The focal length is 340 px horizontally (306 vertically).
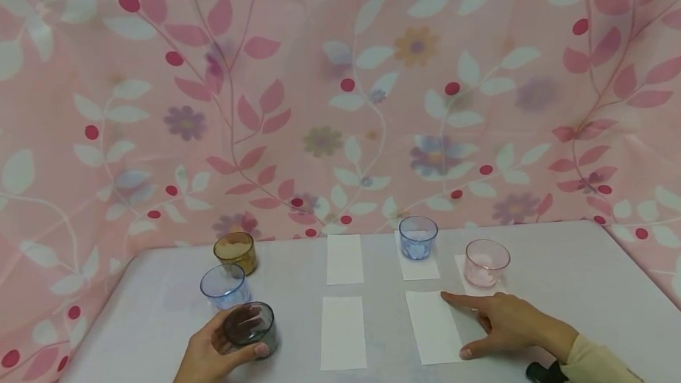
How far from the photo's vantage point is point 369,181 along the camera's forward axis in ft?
2.209

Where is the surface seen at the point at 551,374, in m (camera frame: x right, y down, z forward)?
(0.280, 0.269, 0.456)

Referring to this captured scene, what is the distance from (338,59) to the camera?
1.662ft

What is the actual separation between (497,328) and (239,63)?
1.871 ft

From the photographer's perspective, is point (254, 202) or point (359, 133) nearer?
point (359, 133)

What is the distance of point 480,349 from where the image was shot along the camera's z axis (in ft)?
1.687

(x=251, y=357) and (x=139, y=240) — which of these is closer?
(x=251, y=357)

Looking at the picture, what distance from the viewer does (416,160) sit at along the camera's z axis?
638mm

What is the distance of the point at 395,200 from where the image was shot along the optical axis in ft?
2.303

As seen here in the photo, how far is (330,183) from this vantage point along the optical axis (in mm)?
680

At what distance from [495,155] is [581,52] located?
0.218 metres

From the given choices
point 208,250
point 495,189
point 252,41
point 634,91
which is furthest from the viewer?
point 208,250

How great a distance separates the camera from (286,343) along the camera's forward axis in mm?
571

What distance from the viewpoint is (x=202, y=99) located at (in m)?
0.559

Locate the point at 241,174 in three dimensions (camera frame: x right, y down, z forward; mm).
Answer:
(-178, -35, 624)

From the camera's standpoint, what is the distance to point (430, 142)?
61.7cm

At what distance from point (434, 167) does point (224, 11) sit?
443 millimetres

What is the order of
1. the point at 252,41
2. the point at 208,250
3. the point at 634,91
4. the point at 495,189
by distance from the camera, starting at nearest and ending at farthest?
the point at 252,41 → the point at 634,91 → the point at 495,189 → the point at 208,250

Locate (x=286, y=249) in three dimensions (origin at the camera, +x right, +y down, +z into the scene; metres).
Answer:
(-0.113, 0.136, 0.734)

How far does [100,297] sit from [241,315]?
29.9 centimetres

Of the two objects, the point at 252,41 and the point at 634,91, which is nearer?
the point at 252,41

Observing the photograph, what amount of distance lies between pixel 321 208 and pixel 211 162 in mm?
235

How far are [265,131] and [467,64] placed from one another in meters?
0.340
